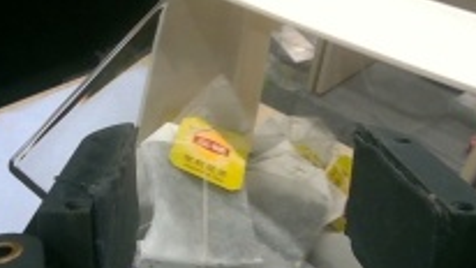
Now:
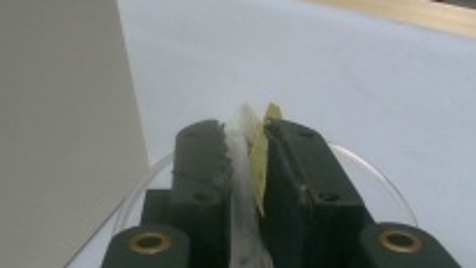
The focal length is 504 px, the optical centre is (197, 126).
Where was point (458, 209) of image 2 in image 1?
out of view
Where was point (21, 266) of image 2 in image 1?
out of view
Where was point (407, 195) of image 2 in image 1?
out of view
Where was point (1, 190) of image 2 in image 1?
out of view
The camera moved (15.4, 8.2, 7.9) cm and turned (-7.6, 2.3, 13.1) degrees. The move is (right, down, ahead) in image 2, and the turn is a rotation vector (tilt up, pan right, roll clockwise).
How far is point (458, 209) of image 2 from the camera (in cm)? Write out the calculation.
In image 1: out of view, so can't triangulate
Depth by eye: about 22.8 cm
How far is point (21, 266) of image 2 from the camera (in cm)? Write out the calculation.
In image 1: out of view, so can't triangulate
Depth by eye: about 19.2 cm
